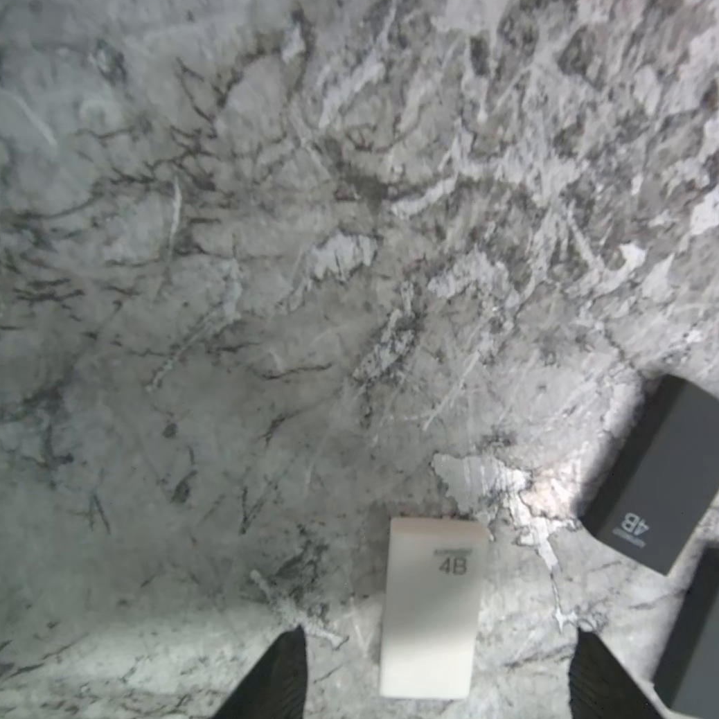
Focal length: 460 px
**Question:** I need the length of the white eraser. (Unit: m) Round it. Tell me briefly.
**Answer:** Approximately 0.05 m.

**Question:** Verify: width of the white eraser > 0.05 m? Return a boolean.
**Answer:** false

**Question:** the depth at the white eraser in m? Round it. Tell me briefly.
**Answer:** The camera is 0.12 m from the white eraser.

